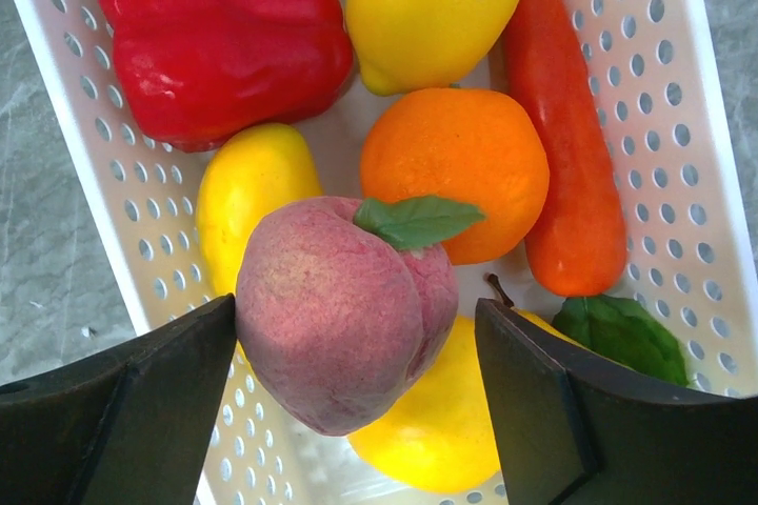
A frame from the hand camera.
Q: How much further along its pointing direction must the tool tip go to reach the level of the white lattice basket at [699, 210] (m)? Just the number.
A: 0.036
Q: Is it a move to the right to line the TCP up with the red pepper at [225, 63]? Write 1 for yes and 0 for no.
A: 0
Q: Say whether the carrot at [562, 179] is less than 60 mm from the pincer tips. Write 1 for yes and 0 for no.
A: 0
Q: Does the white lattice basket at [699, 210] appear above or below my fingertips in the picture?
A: above
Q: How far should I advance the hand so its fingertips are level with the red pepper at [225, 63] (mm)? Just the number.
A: 74
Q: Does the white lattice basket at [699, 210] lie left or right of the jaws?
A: right
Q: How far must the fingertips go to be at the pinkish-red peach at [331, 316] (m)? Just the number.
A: 0.035
